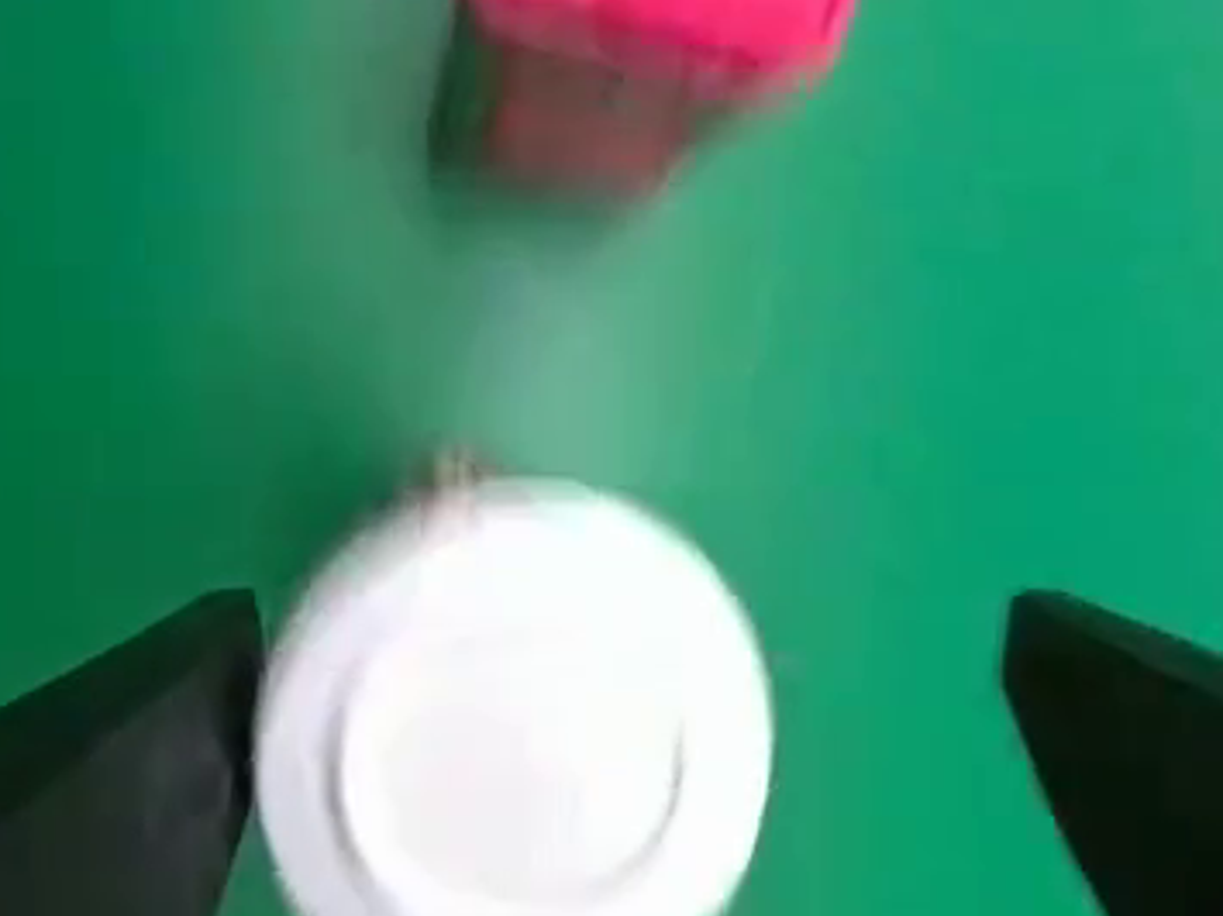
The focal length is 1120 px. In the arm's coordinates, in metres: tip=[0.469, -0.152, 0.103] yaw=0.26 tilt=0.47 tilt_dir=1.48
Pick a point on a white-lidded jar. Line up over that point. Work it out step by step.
White-lidded jar: pixel (511, 731)
Where the gripper would land: (651, 641)
Offset right in the picture ≈ -0.017 m
Offset up in the picture ≈ -0.005 m
Picture right, in the arm's axes = (cos(yaw), sin(yaw)) = (cos(0.26), sin(0.26)) = (0.966, 0.257)
Picture up, in the arm's axes = (-sin(yaw), cos(yaw)) = (-0.257, 0.966)
Move = offset right * picture right + offset up * picture up = -0.017 * (0.966, 0.257) + (-0.005) * (-0.257, 0.966) = (-0.015, -0.009) m
Target = tip + move = (0.469, -0.152) + (-0.015, -0.009) = (0.454, -0.161) m
Distance to move = sqrt((-0.015)^2 + (-0.009)^2) = 0.017 m
Lined up before moving (within 0.02 m)? 0.017 < 0.02, so yes
